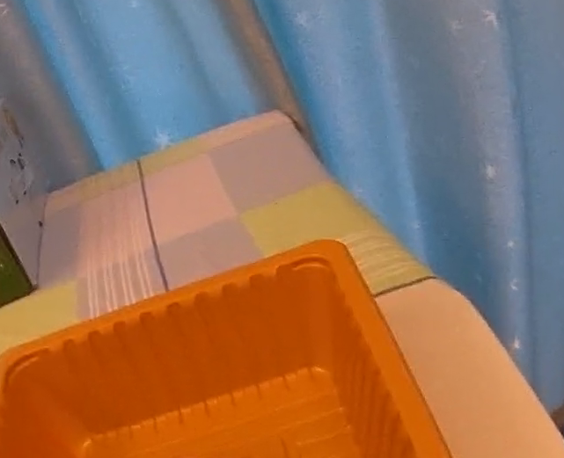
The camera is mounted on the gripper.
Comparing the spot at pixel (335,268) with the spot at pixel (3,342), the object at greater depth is the spot at pixel (3,342).
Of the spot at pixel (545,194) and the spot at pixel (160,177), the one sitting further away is the spot at pixel (545,194).
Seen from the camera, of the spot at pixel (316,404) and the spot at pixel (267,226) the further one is the spot at pixel (267,226).
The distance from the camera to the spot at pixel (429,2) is 0.726 m.
